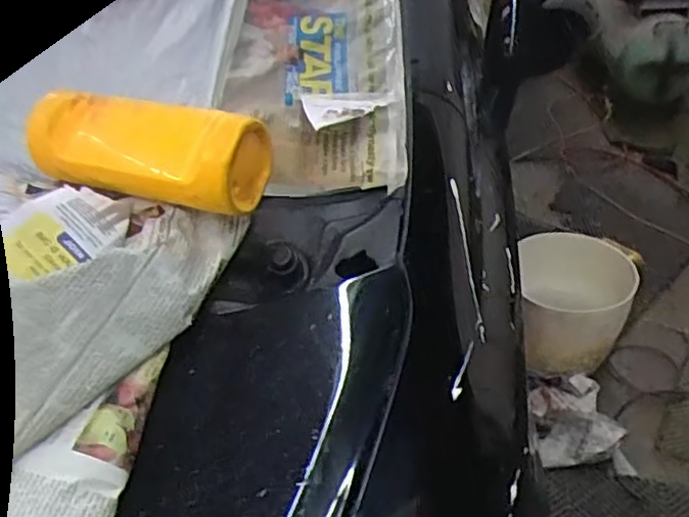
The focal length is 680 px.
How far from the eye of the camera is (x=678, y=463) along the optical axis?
61.46 inches

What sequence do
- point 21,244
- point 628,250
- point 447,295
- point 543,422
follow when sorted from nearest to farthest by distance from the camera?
1. point 21,244
2. point 447,295
3. point 543,422
4. point 628,250

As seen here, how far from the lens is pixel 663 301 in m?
2.055

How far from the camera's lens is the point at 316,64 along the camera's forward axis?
0.709m

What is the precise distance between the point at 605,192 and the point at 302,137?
208.4 centimetres

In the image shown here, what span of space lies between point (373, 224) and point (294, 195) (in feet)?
0.279

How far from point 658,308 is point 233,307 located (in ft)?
5.955

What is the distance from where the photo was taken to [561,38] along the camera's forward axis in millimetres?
953

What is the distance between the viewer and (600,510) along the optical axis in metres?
1.478

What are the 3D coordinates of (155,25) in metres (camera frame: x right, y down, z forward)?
(-0.198, -0.245, 0.718)

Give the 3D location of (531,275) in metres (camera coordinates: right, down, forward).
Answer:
(0.550, 0.050, 2.015)

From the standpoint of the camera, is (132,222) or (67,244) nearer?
(67,244)

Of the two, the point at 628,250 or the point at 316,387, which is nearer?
the point at 316,387

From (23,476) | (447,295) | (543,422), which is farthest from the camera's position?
(543,422)

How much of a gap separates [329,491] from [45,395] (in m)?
0.202

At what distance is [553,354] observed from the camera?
1684mm

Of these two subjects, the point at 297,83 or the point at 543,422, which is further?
the point at 543,422

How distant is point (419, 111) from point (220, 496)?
0.400 m

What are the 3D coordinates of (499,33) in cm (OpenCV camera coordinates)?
(23.3, -33.9, 103.0)

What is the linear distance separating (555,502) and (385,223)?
3.663ft

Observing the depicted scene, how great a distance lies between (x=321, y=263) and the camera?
612mm

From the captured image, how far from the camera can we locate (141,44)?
0.700 meters

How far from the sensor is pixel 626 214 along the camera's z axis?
239.4cm
